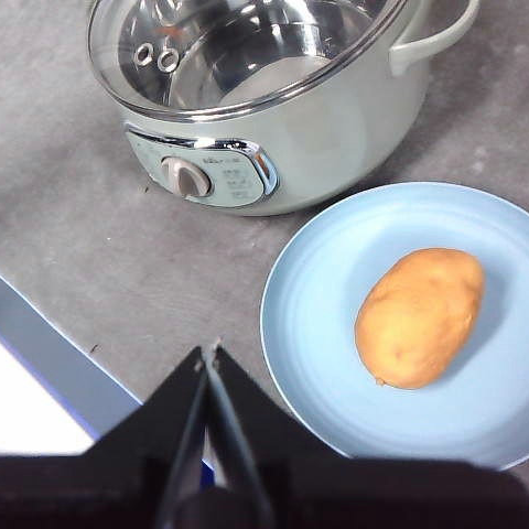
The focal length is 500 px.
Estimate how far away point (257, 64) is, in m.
0.482
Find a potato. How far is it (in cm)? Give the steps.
Pixel: (416, 319)
Edge pixels: (374, 376), (464, 252)
Span in the image = √((464 - 374)² + (376 - 252)²) = 153 px
Physical span ≈ 9.2 cm
Distance = focal length × physical span / span in the image = 500 × 9.2 / 153 = 30.1 cm
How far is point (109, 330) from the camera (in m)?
0.429
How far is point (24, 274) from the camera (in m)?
0.491
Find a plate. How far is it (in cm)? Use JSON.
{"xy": [484, 416], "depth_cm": 30.2}
